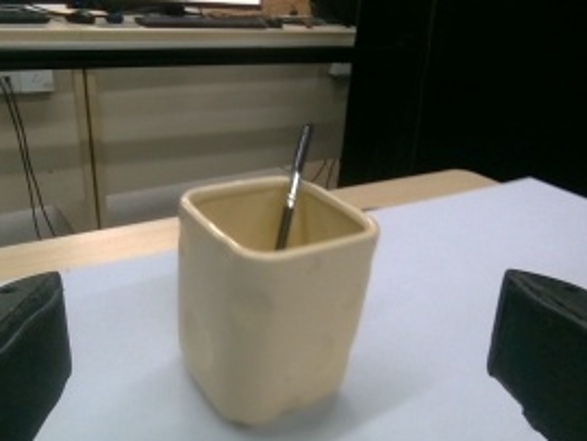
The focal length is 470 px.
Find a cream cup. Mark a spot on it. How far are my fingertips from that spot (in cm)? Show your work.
Where the fingertips would meet: pixel (271, 291), depth ≈ 11.4 cm
Cream cup: pixel (272, 307), depth ≈ 20.5 cm
Ahead = object depth - fingertip depth = 20.5 - 11.4 = 9.1 cm
Right of the fingertips ≈ 0.8 cm
Down from the fingertips ≈ 1.3 cm
Straight-line distance = √(ahead² + right² + down²) = √(9.1² + 0.8² + 1.3²) = 9.2 cm
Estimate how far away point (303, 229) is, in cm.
27.6
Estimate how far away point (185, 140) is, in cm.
158.3
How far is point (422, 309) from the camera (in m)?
0.356
